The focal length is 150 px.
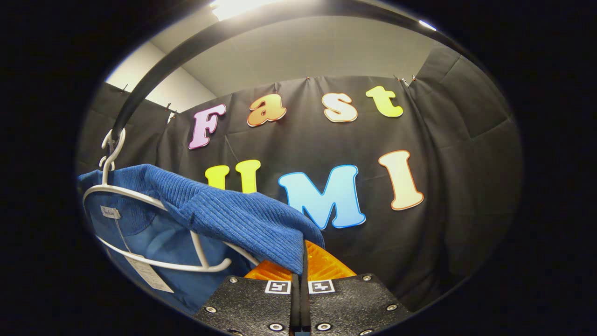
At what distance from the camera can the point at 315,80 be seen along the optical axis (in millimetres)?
771

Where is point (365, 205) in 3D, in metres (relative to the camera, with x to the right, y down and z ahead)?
(0.272, 0.158, 0.560)

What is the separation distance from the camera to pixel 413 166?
1.804ft

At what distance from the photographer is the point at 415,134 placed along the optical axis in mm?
584

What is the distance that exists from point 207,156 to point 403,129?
1.071m

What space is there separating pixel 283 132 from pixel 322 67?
207.7 centimetres

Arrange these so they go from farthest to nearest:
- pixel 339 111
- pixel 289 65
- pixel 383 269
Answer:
pixel 289 65 → pixel 339 111 → pixel 383 269

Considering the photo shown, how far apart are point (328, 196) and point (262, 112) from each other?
59.7cm

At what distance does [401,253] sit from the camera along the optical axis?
17.62 inches

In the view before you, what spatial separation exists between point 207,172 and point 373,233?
2.878 ft

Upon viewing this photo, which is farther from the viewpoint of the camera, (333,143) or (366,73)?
(366,73)

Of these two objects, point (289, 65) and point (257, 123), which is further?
point (289, 65)

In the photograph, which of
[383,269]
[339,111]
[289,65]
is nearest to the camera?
[383,269]

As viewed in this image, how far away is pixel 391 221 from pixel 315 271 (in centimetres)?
59.2

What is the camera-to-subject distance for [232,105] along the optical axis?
78.4 centimetres

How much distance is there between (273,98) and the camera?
29.67 inches

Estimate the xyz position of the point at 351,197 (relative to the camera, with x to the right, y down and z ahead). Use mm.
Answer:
(214, 118, 581)

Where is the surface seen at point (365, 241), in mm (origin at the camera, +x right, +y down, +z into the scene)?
(274, 330, 513)

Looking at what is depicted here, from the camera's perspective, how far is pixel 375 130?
25.21 inches

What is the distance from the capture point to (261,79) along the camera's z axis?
2.018m

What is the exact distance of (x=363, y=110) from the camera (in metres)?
0.680

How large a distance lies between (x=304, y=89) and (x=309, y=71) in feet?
5.795

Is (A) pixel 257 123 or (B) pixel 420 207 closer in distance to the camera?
(B) pixel 420 207
